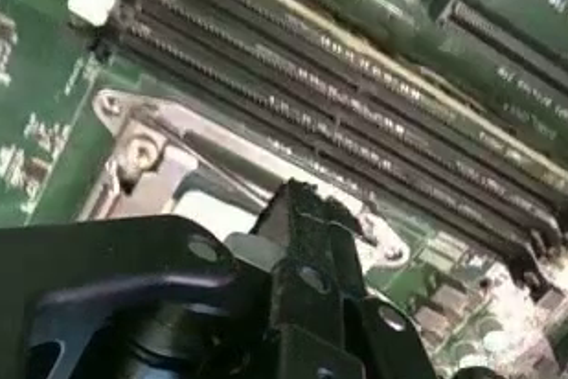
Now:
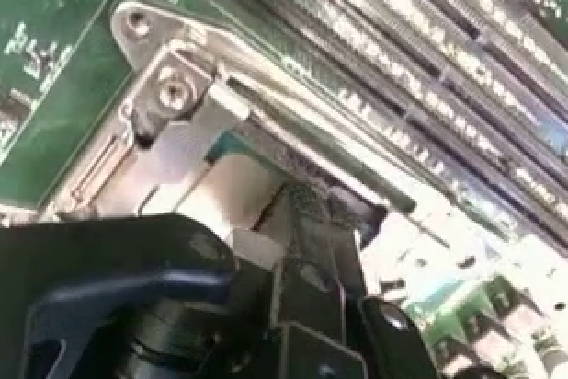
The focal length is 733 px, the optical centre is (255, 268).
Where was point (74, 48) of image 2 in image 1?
[71, 126]
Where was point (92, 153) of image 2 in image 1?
[93, 199]
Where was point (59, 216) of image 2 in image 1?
hidden
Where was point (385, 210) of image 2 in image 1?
hidden
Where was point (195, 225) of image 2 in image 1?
on the gripper
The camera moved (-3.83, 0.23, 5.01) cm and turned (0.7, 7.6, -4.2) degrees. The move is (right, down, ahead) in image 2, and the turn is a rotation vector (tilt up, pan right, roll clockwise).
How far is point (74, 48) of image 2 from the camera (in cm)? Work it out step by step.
Same point in image 1: (71, 126)
Lens distortion: small
Corrected for the turn = (71, 126) rotated by (-0.7, -7.6, 4.2) degrees = (-25, 112)
Parallax in x = -25 - 74 = -99 px
Pixels from centre = -25 - 255 = -280 px
Depth = (focal length × move right - pixels from centre × move ahead) / parallax = (733 × (-3.83) - (-280) × 5.01) / (-99) = (-2807.39 - (-1402.8)) / (-99) = -1404.59 / (-99) = 14.2 cm
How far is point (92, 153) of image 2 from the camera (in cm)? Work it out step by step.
Same point in image 1: (93, 199)
Lens distortion: small
Corrected for the turn = (93, 199) rotated by (-0.7, -7.6, 4.2) degrees = (-7, 190)
Parallax in x = -7 - 92 = -99 px
Pixels from centre = -7 - 255 = -262 px
Depth = (focal length × move right - pixels from centre × move ahead) / parallax = (733 × (-3.83) - (-262) × 5.01) / (-99) = (-2807.39 - (-1312.62)) / (-99) = -1494.77 / (-99) = 15.1 cm
